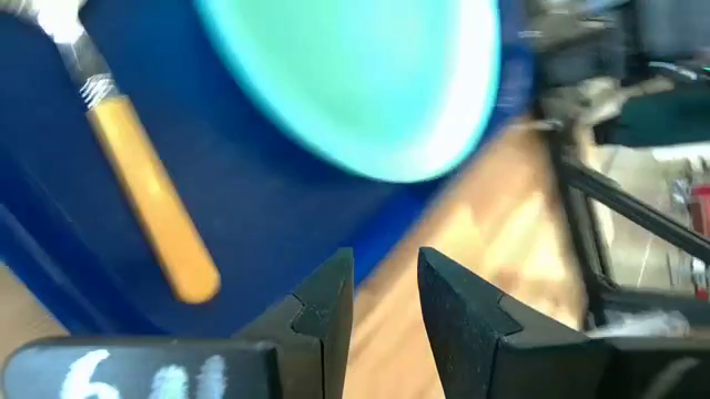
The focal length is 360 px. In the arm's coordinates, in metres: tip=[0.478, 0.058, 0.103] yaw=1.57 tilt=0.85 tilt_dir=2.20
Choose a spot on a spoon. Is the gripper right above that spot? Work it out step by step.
Spoon: pixel (191, 270)
Going straight down, the gripper lands at: (240, 255)
Offset right in the picture ≈ -0.027 m
Offset up in the picture ≈ -0.006 m
Picture right, in the arm's axes = (cos(yaw), sin(yaw)) = (cos(1.57), sin(1.57)) = (0.001, 1.000)
Picture up, in the arm's axes = (-sin(yaw), cos(yaw)) = (-1.000, 0.001)
Move = offset right × picture right + offset up × picture up = -0.027 × (0.001, 1.000) + (-0.006) × (-1.000, 0.001) = (0.006, -0.027) m
Target = tip + move = (0.478, 0.058) + (0.006, -0.027) = (0.484, 0.031) m
Distance to move = √(0.006² + (-0.027)²) = 0.028 m
Lined up (within 0.02 m)? 0.028 ≥ 0.02, so no
